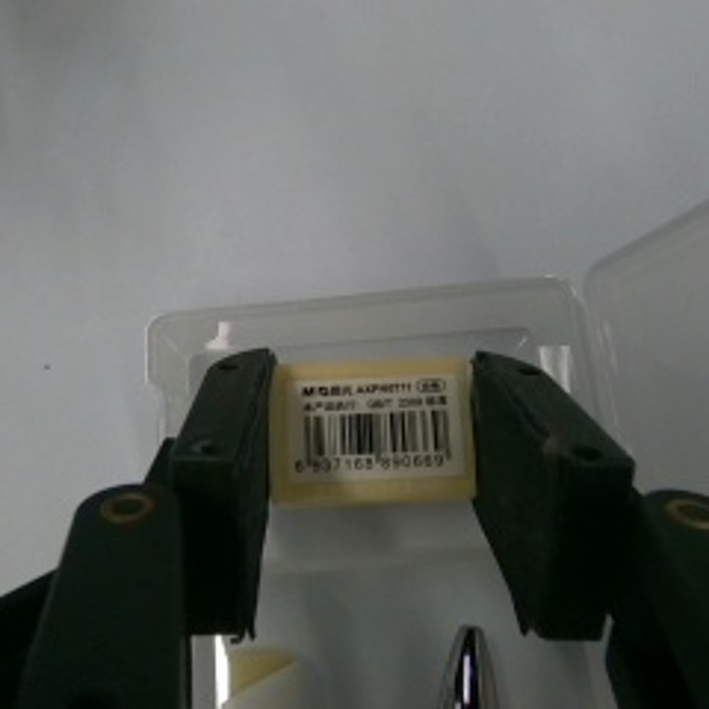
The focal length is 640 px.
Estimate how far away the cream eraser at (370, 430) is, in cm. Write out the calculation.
Real size ~ 1.9 cm
Edge pixels: (369, 362), (373, 504)
Apparent size = sqrt((373 - 369)**2 + (504 - 362)**2) = 142 px
Distance from the camera = focal length * real size / apparent size = 640 * 1.9 / 142 = 8.6 cm
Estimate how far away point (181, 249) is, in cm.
13.7
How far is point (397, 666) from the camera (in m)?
0.111
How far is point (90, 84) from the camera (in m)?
0.151
